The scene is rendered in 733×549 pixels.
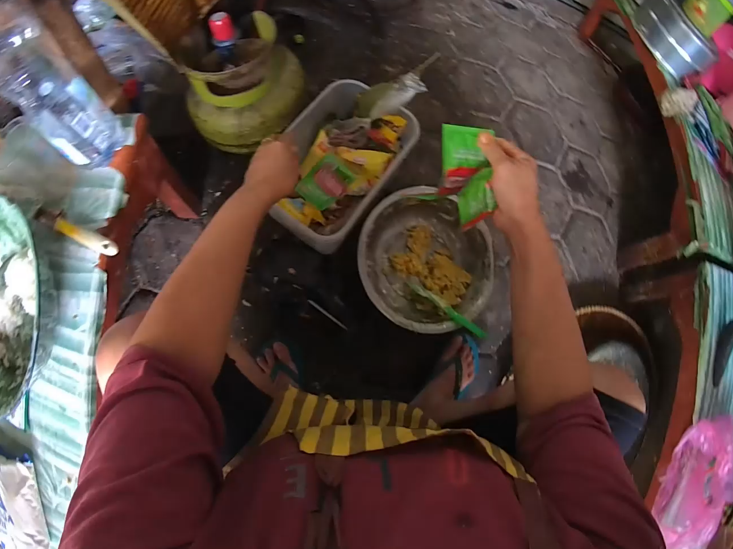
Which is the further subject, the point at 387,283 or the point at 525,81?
the point at 525,81

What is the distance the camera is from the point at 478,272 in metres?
0.705

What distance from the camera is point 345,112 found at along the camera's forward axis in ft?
2.089

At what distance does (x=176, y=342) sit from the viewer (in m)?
0.260

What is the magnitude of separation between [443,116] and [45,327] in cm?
93.5

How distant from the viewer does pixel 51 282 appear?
11.35 inches

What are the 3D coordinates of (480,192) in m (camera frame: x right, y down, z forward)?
(0.131, -0.091, 0.372)

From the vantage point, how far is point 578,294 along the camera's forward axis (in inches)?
31.31

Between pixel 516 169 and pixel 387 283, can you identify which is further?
pixel 387 283

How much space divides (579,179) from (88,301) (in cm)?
112.3

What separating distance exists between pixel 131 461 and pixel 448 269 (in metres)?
0.661

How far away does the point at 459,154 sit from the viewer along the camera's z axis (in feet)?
1.262

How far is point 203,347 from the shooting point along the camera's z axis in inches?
10.86

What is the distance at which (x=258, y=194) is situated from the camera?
372 mm

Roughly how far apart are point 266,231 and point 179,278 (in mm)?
413

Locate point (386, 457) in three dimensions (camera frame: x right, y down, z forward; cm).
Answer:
(2.1, 15.3, 26.4)

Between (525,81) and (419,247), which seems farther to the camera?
(525,81)

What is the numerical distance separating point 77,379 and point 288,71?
0.627 metres

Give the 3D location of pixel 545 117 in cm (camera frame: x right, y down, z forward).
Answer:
(53.8, -44.2, 84.7)

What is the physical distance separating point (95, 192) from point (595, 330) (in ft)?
3.356

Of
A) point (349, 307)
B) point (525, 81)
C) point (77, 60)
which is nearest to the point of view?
point (77, 60)

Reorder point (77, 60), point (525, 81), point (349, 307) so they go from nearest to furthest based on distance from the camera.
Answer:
point (77, 60), point (349, 307), point (525, 81)

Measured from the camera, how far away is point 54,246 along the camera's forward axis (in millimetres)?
322
